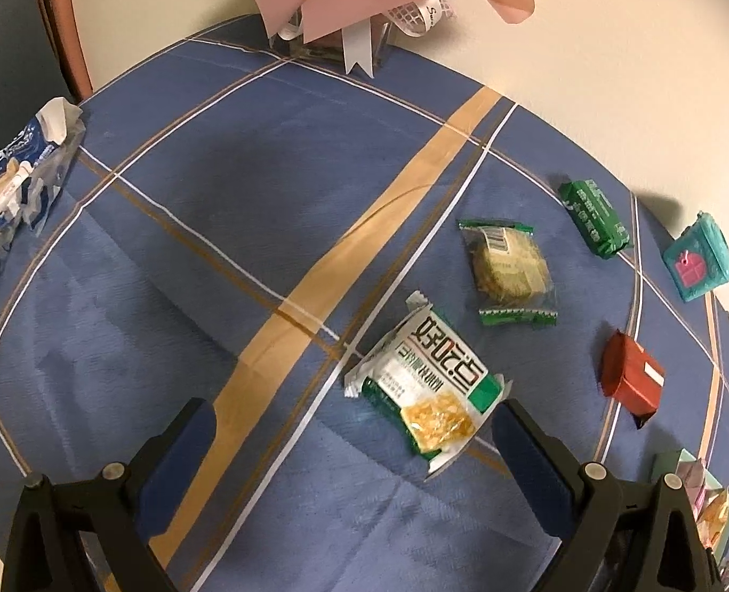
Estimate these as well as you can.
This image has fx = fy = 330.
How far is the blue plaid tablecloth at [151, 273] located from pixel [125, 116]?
8.6 inches.
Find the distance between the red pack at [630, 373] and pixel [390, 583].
8.3 inches.
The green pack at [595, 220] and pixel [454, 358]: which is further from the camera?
The green pack at [595, 220].
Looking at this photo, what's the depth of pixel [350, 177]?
9.0 inches.
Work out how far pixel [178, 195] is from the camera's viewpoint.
7.9 inches.
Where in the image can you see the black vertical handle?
Black vertical handle not found.
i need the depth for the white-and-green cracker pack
5.8 inches.
